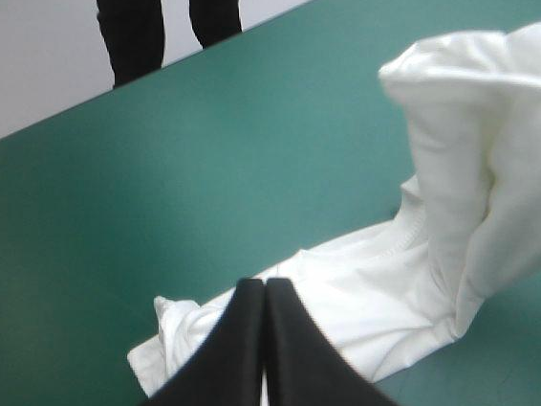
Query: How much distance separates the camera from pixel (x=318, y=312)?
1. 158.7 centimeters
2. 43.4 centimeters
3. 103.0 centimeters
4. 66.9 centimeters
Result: 2
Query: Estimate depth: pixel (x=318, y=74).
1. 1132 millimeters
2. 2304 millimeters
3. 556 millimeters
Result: 3
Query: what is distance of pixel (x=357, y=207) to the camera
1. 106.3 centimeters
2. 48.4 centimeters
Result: 2
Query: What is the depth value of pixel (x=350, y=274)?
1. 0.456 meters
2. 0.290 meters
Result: 1
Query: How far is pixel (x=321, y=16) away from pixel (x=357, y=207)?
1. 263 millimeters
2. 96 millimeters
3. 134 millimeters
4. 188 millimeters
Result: 1
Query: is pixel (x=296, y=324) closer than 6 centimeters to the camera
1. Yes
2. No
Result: 2
